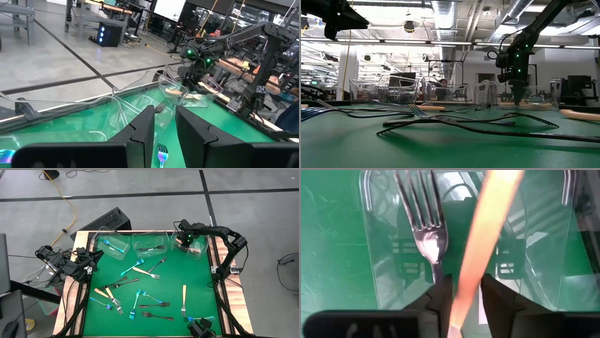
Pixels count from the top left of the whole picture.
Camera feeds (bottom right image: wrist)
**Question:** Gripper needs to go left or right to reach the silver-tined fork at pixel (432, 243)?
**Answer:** left

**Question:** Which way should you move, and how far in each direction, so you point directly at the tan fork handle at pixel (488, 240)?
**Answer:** right 1.0 cm, up 3.3 cm

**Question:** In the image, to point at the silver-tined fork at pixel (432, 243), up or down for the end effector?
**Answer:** up

